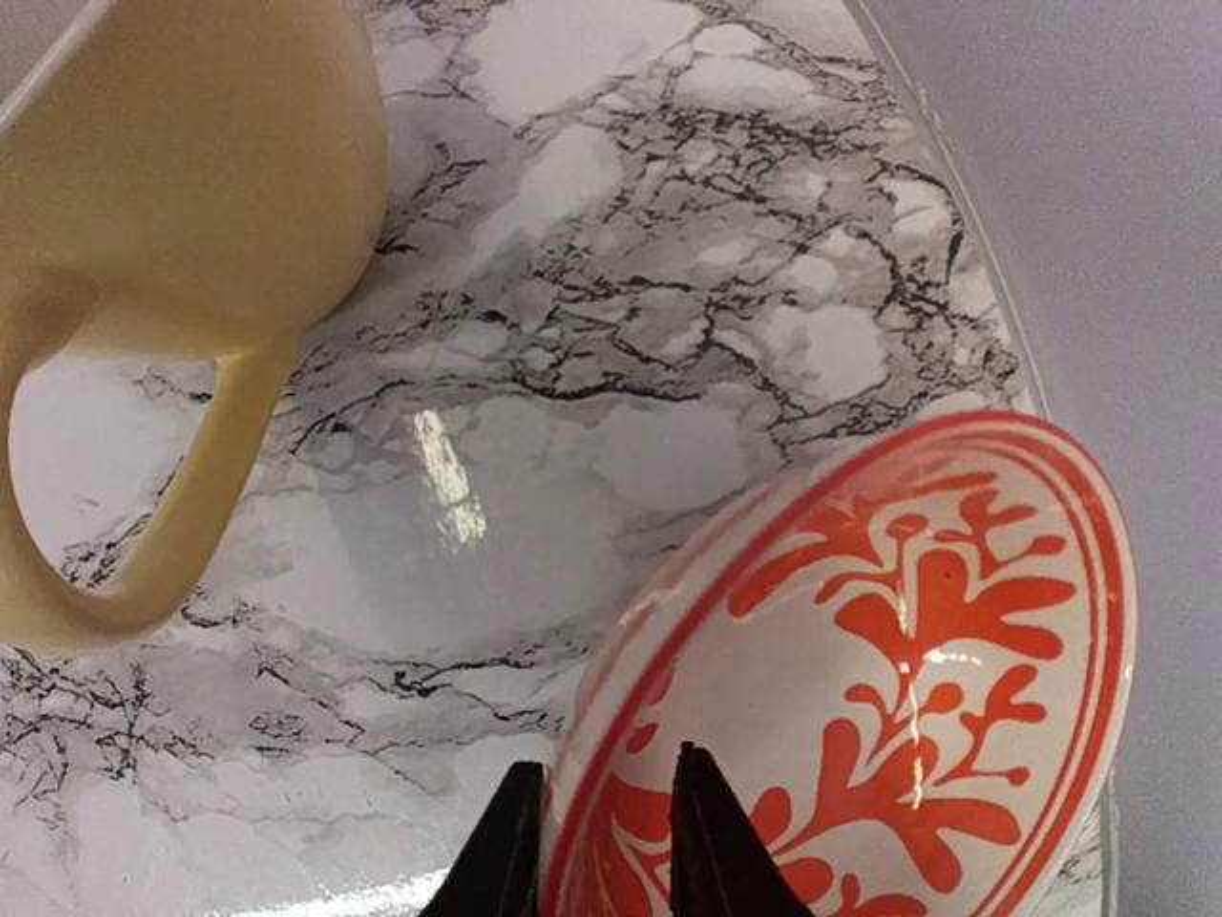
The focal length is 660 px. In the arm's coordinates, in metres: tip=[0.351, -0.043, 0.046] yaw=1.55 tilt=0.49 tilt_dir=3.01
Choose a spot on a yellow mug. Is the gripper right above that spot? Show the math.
Yellow mug: pixel (193, 144)
Going straight down, the gripper lands at: (589, 704)
Gap right in the image ~ -0.041 m
Gap up in the image ~ 0.081 m
Image right, in the arm's axes = (cos(yaw), sin(yaw)) = (cos(1.55), sin(1.55)) = (0.021, 1.000)
Image up, in the arm's axes = (-sin(yaw), cos(yaw)) = (-1.000, 0.021)
Move = gap right * image right + gap up * image up = -0.041 * (0.021, 1.000) + 0.081 * (-1.000, 0.021) = (-0.082, -0.039) m
Goal = tip + move = (0.351, -0.043) + (-0.082, -0.039) = (0.269, -0.082) m
Length of the move = sqrt((-0.082)**2 + (-0.039)**2) = 0.091 m
Lined up (within 0.02 m)? 0.091 >= 0.02, so no
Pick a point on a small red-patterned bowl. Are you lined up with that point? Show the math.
Small red-patterned bowl: pixel (892, 639)
Going straight down, the gripper lands at: (589, 704)
Gap right in the image ~ 0.071 m
Gap up in the image ~ 0.009 m
Image right, in the arm's axes = (cos(yaw), sin(yaw)) = (cos(1.55), sin(1.55)) = (0.021, 1.000)
Image up, in the arm's axes = (-sin(yaw), cos(yaw)) = (-1.000, 0.021)
Move = gap right * image right + gap up * image up = 0.071 * (0.021, 1.000) + 0.009 * (-1.000, 0.021) = (-0.008, 0.071) m
Goal = tip + move = (0.351, -0.043) + (-0.008, 0.071) = (0.343, 0.028) m
Length of the move = sqrt((-0.008)**2 + 0.071**2) = 0.071 m
Lined up (within 0.02 m)? 0.071 >= 0.02, so no
